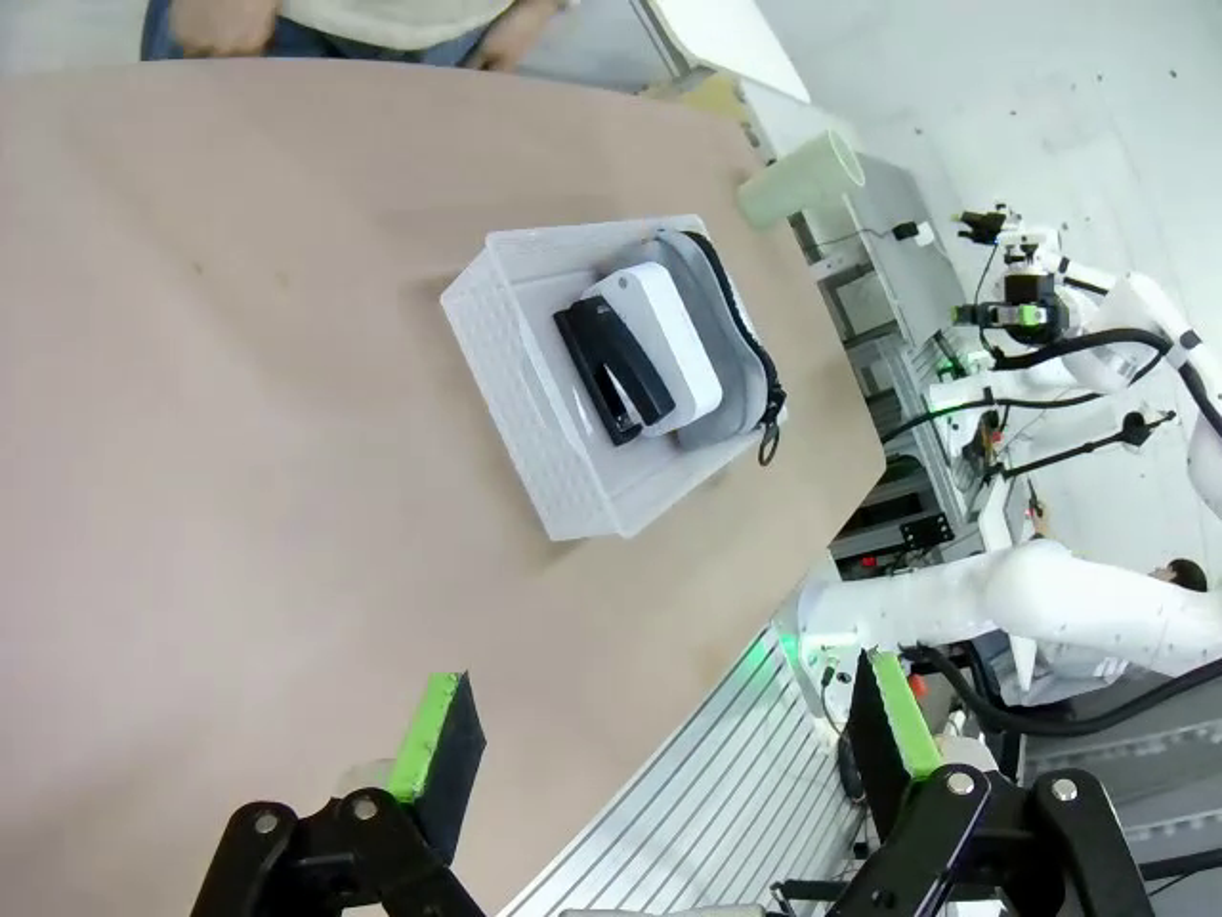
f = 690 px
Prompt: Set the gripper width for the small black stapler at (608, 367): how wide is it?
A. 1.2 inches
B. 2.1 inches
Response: B

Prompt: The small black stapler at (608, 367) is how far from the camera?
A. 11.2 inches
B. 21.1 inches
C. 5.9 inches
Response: B

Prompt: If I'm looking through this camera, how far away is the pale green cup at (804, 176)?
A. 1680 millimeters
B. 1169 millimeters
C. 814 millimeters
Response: C

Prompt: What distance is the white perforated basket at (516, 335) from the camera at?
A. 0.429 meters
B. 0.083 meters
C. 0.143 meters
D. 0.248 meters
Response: A

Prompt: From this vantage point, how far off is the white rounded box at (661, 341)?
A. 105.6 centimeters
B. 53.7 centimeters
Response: B

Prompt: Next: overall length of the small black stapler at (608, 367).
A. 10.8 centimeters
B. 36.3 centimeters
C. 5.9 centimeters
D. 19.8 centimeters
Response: A

